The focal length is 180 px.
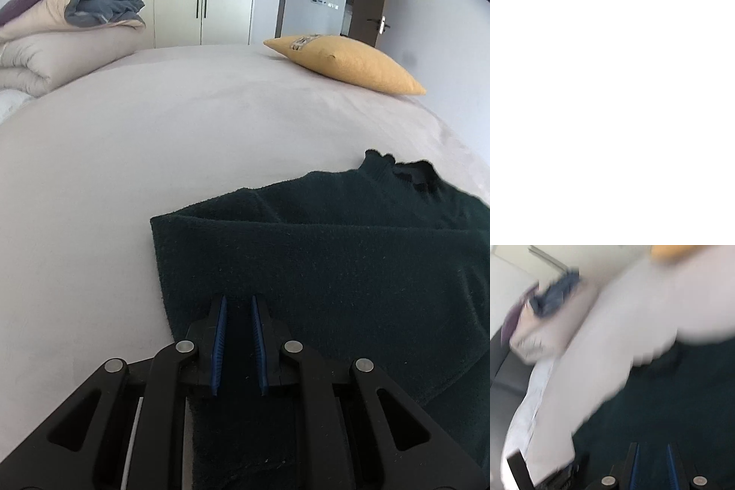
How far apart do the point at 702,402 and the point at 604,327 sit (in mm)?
569

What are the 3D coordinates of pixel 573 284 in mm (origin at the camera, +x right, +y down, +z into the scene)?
(-299, -593, 1138)

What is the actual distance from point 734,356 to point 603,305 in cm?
90.5

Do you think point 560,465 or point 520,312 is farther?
point 520,312

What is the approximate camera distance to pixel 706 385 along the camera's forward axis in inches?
6.71

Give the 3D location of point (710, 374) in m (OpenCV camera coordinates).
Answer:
(0.108, 0.005, 0.173)

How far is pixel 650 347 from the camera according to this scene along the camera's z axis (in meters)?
0.341

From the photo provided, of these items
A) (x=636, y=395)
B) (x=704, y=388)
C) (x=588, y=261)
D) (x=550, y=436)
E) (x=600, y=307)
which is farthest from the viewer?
(x=588, y=261)

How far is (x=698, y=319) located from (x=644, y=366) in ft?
0.416

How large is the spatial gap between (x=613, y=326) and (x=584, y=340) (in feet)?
0.923

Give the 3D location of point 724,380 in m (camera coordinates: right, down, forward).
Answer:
(0.114, 0.010, 0.153)

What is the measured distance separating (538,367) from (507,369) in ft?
1.210

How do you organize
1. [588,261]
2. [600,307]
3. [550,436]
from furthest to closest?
[588,261] > [600,307] > [550,436]

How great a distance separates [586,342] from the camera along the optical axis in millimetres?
781

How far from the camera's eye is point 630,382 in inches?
11.50

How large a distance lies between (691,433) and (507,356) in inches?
62.00

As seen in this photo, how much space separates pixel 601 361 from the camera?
512mm

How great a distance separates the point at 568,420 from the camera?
1.616 ft

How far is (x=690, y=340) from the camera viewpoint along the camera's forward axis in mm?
232

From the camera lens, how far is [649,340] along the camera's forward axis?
35.9cm

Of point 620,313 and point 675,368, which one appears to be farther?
point 620,313

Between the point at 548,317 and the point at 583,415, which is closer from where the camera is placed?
the point at 583,415

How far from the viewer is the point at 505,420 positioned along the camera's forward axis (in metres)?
1.137
